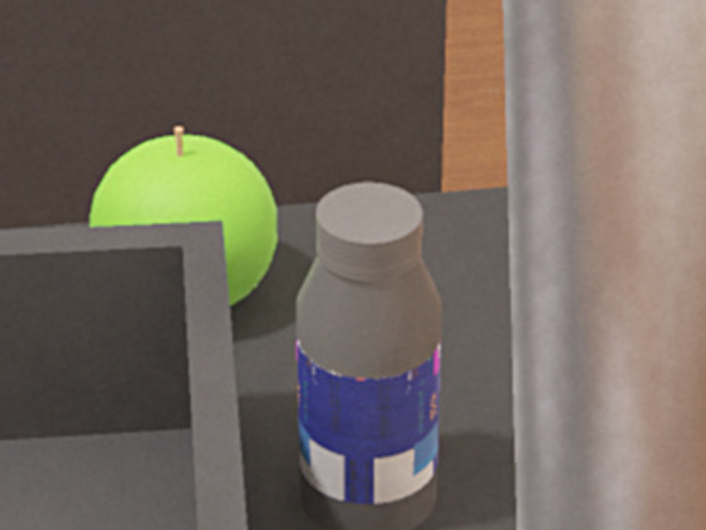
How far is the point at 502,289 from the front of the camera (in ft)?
2.581

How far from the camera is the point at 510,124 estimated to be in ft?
1.324

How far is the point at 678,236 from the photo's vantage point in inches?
15.37

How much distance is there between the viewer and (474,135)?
2223mm

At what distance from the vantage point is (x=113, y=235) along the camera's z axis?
68.3 cm

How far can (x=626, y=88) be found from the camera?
1.241 ft

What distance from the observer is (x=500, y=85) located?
230.0cm

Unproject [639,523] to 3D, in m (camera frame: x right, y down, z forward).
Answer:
(0.054, 0.049, 0.421)

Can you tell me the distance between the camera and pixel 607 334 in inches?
15.86

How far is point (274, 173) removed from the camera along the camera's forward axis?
111.1cm
